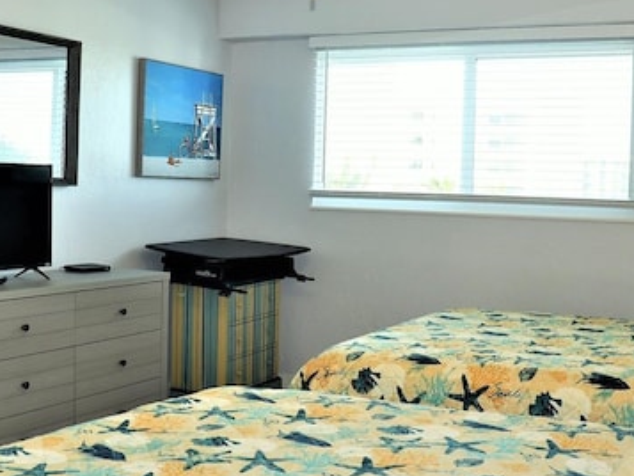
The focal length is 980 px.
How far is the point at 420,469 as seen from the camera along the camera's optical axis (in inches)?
83.6

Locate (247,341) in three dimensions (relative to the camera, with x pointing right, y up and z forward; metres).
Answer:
(-0.39, -0.59, 5.50)

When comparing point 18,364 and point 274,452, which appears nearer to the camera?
point 274,452

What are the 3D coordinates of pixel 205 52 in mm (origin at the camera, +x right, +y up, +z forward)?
(-671, 1111, 5846)

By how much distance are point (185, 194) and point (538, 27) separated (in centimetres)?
218

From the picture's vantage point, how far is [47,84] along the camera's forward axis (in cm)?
460

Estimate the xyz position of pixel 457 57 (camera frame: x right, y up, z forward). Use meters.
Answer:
(0.79, 1.01, 5.55)

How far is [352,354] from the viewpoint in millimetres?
3540

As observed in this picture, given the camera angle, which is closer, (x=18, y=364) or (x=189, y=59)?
(x=18, y=364)

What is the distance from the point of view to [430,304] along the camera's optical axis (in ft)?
18.4

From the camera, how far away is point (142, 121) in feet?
17.3

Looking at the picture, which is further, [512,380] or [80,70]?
[80,70]

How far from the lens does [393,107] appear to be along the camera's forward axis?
5749mm

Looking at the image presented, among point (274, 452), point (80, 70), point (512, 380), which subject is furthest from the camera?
point (80, 70)

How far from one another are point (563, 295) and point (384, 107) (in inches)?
59.0

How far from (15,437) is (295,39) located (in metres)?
3.07

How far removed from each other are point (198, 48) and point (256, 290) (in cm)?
148

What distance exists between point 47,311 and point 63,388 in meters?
0.34

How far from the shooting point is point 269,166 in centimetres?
606

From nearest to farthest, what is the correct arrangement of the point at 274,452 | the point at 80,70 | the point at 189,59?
1. the point at 274,452
2. the point at 80,70
3. the point at 189,59

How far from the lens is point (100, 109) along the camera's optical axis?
4.99 meters

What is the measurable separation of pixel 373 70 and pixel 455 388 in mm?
2865

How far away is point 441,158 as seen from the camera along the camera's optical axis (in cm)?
563
